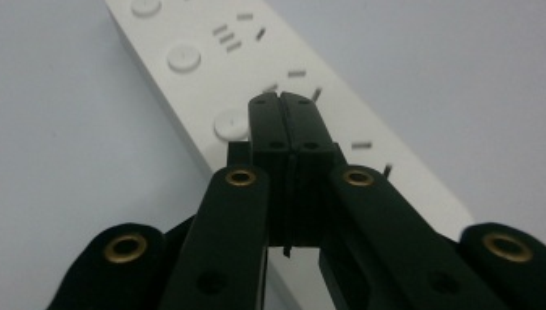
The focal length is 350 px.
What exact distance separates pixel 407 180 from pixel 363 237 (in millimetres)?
75

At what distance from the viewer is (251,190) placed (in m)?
0.072

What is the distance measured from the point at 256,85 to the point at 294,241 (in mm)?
80

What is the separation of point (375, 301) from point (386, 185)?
0.024m

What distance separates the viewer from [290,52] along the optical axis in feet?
0.511

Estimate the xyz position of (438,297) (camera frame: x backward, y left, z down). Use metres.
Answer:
(-0.051, -0.023, 0.020)

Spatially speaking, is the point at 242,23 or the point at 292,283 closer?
the point at 292,283

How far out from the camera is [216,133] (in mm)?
138

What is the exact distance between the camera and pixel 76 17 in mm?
208

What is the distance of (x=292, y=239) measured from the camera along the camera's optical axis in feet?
0.288

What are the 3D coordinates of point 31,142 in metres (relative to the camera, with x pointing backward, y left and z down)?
(-0.170, 0.122, -0.006)

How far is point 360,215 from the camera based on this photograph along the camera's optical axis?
0.067m

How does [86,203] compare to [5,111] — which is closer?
[86,203]

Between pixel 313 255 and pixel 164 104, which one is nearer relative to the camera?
pixel 313 255

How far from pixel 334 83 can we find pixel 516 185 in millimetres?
97

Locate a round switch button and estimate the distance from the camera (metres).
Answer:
[230,124], 0.138 metres

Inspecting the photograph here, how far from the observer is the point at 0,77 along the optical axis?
0.187 meters

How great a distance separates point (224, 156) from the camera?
0.438 ft
